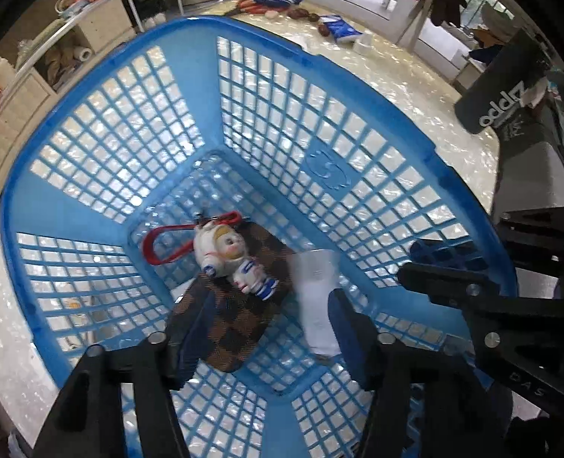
lens-to-point at 108,98 distance:
9.6 centimeters
lens-to-point at 183,291 distance:
16.6 centimeters
lens-to-point at 433,210 distance:
9.8 centimeters
lens-to-point at 165,56 distance:
10.4 centimeters
lens-to-point at 349,237 distance:
17.1 centimeters
lens-to-point at 368,377 distance:
5.9 centimeters
camera-to-point at 294,131 distance:
13.2 centimeters
the point at 183,291 / the point at 165,56 distance:
17.2 centimeters
